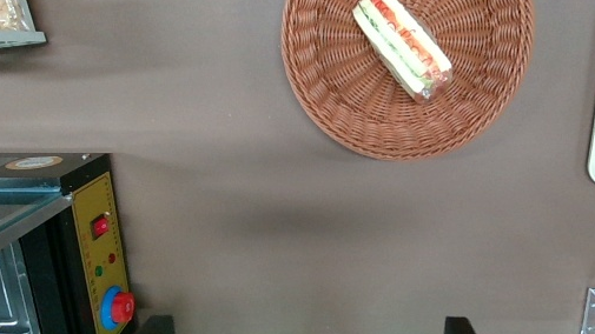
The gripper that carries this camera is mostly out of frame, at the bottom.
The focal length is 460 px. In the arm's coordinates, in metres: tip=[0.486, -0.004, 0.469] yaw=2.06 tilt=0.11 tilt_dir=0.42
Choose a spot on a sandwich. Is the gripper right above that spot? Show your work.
Sandwich: at (404, 42)
Going straight down, the gripper lands at: (337, 128)
Offset right in the image: about 0.075 m
Offset up in the image: about 0.101 m
Image right, in the arm's axes = (cos(yaw), sin(yaw)) = (cos(2.06), sin(2.06)) = (-0.470, 0.883)
Image up, in the arm's axes = (-sin(yaw), cos(yaw)) = (-0.883, -0.470)
Move = offset right * image right + offset up * image up = 0.075 * (-0.470, 0.883) + 0.101 * (-0.883, -0.470) = (-0.124, 0.019) m
New position = tip + move = (0.486, -0.004) + (-0.124, 0.019) = (0.362, 0.015) m
Length of the move = sqrt((-0.124)^2 + 0.019^2) = 0.125 m
Lined up (within 0.02 m)? 0.125 >= 0.02, so no
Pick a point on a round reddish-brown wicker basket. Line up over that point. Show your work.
Round reddish-brown wicker basket: at (322, 88)
Going straight down, the gripper lands at: (337, 128)
Offset right in the image: about -0.019 m
Offset up in the image: about 0.047 m
Image right, in the arm's axes = (cos(yaw), sin(yaw)) = (cos(2.06), sin(2.06)) = (-0.470, 0.883)
Image up, in the arm's axes = (-sin(yaw), cos(yaw)) = (-0.883, -0.470)
Move = offset right * image right + offset up * image up = -0.019 * (-0.470, 0.883) + 0.047 * (-0.883, -0.470) = (-0.033, -0.039) m
New position = tip + move = (0.486, -0.004) + (-0.033, -0.039) = (0.453, -0.043) m
Length of the move = sqrt((-0.033)^2 + (-0.039)^2) = 0.051 m
Lined up before moving (within 0.02 m)? 0.051 >= 0.02, so no
